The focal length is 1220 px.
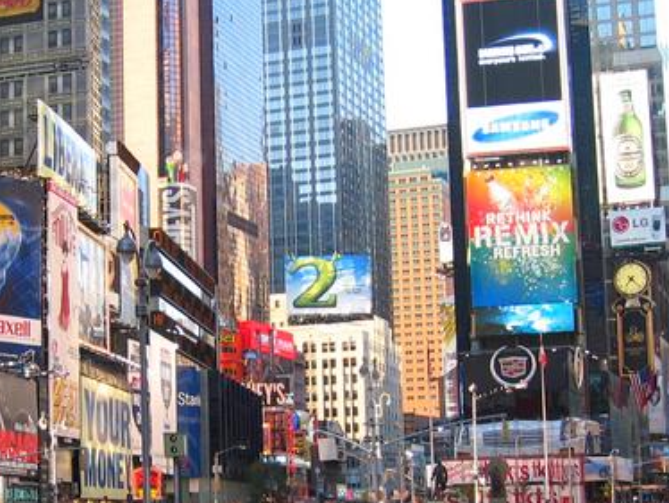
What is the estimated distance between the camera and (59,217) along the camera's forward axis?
71098mm

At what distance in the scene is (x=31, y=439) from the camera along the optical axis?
67.2 m

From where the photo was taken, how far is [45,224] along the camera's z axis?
224ft

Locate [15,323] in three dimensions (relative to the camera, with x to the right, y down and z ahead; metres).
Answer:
(-17.57, 3.91, 66.01)

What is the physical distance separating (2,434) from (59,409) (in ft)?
20.5

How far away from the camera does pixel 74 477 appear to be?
242ft

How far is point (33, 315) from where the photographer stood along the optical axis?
6698 centimetres

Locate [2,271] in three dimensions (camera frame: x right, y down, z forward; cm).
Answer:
(-1820, 105, 6596)

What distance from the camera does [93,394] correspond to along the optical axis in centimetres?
7766

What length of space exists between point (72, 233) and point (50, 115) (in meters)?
7.78

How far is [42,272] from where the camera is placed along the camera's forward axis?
2676 inches

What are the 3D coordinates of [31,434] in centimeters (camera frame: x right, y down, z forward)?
(-1706, 1023, 6708)

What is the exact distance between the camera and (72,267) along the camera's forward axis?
72.9m

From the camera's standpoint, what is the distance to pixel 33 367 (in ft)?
218
